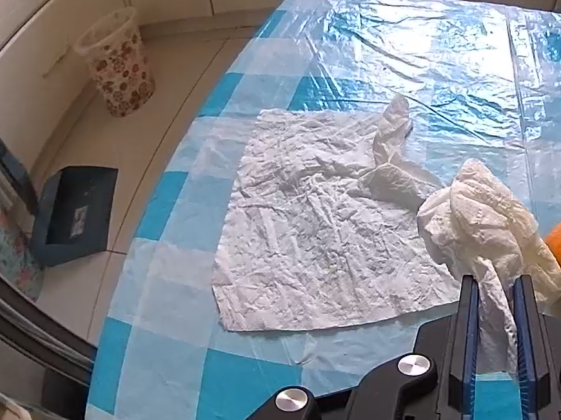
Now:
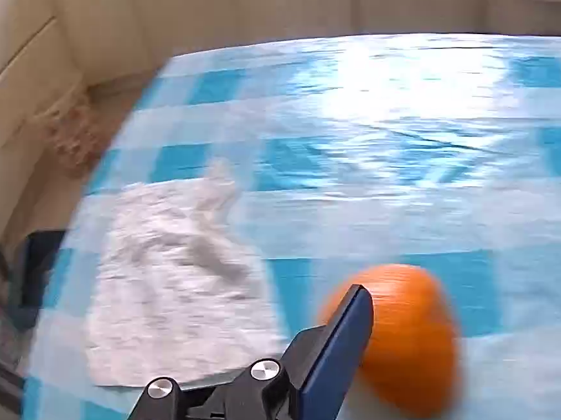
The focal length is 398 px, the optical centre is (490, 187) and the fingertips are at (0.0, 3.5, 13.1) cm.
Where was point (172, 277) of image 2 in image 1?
[344, 209]
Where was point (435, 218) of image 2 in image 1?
out of view
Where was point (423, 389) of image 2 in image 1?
out of view
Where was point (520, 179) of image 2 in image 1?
out of view
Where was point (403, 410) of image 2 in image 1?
out of view
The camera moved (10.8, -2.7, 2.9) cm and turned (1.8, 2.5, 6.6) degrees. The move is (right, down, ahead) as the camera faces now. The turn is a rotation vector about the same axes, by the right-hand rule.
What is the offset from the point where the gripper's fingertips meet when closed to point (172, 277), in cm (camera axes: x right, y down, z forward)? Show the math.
Same point in image 1: (344, 209)
Lens distortion: too large to triangulate
Estimated depth ≈ 18.6 cm
Right of the camera ≈ -20.0 cm
Down from the camera ≈ 5.7 cm
Offset = (right, down, depth) - fingertips = (-20.0, 5.7, 18.6) - (0.0, 3.5, 13.1) = (-20.0, 2.2, 5.5) cm
Between the fingers? no
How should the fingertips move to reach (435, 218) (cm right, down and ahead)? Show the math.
Same point in image 1: out of view, so can't triangulate
Estimated depth ≈ 24.8 cm
Right of the camera = (x - centre x) × depth / focal length = (435 - 490) × 24.8 / 398 = -3.4 cm
Down from the camera = (y - centre y) × depth / focal length = (218 - 187) × 24.8 / 398 = 1.9 cm
Offset = (right, down, depth) - fingertips = (-3.4, 1.9, 24.8) - (0.0, 3.5, 13.1) = (-3.4, -1.6, 11.7) cm
Between the fingers? no
